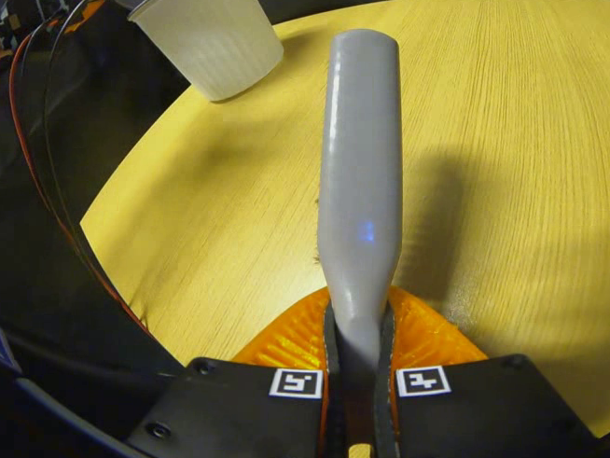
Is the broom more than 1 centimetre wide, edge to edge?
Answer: Yes.
